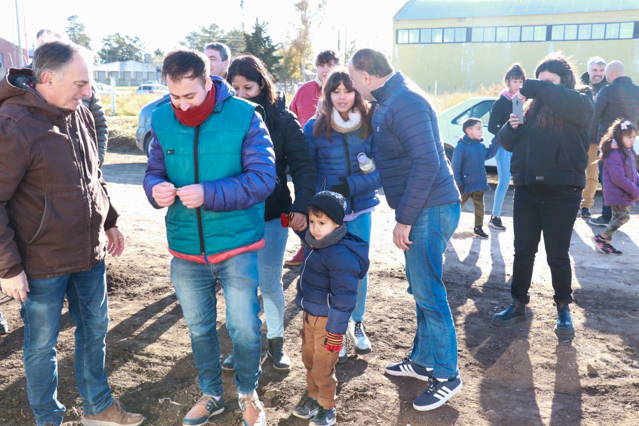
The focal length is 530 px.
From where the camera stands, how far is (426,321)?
330 cm

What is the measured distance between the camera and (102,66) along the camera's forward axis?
7306 centimetres

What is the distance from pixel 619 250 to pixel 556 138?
3.05 metres

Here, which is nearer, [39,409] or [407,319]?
[39,409]

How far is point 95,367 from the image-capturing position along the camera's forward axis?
2842 mm

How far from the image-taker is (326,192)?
289 cm

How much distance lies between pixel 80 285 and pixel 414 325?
253cm

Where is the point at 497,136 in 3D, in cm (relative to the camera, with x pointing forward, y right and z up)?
(438, 146, 62)

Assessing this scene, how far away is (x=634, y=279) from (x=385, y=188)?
3.44 meters

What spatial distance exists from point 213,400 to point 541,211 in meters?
2.67

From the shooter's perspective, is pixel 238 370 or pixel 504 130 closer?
pixel 238 370

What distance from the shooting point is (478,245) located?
6426 millimetres

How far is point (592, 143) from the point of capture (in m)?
7.94

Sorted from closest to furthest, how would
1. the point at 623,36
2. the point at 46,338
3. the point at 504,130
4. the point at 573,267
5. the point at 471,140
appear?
the point at 46,338
the point at 504,130
the point at 573,267
the point at 471,140
the point at 623,36

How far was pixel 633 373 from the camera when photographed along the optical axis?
11.4 ft

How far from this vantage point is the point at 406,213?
2939 millimetres

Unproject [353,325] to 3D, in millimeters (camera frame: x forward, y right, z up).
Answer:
(3830, 244, -805)

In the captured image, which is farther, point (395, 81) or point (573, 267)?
point (573, 267)

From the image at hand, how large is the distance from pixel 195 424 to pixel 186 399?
0.30m

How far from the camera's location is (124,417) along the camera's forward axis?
9.48 ft

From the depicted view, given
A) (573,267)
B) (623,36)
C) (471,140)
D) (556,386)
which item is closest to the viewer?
(556,386)

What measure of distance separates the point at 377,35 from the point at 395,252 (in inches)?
1852

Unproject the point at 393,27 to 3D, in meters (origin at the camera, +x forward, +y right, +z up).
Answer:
(40.41, 5.63, 14.06)
